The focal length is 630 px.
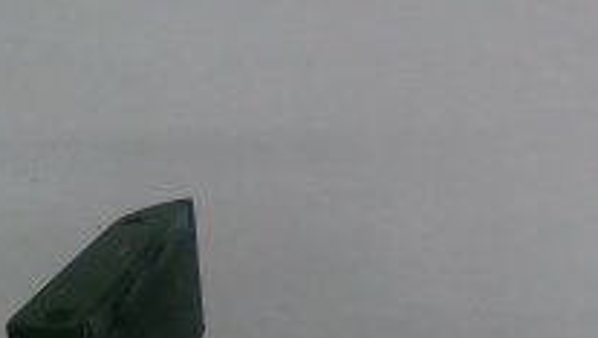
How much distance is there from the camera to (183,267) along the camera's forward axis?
3.49 inches

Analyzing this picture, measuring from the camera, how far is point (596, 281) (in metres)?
0.157

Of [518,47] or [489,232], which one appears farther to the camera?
[518,47]

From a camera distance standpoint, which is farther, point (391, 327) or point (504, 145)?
point (504, 145)

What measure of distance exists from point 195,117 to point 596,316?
11.8 cm

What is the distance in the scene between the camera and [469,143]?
183 millimetres

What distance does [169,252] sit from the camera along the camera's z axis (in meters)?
0.084

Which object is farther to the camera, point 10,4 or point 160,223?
point 10,4

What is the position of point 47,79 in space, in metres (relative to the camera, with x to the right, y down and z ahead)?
(-0.067, -0.024, 0.180)

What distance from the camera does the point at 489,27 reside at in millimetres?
220

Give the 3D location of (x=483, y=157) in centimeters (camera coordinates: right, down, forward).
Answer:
(5.4, -0.3, 18.0)

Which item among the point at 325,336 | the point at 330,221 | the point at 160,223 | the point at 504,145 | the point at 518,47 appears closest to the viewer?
the point at 160,223

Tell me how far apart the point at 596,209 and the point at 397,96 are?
6.7 cm

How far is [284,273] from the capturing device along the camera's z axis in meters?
0.149

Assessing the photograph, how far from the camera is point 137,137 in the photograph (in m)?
0.170

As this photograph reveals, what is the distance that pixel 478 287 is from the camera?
15.2cm

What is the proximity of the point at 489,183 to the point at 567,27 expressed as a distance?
3.48 inches

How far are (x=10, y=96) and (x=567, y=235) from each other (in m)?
0.153

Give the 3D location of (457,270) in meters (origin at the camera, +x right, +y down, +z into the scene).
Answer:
(0.040, 0.026, 0.155)

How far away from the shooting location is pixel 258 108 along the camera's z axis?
7.15 inches

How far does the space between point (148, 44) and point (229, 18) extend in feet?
0.090

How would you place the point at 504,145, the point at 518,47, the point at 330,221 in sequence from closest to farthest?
the point at 330,221, the point at 504,145, the point at 518,47

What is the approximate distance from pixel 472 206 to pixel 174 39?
0.330 feet
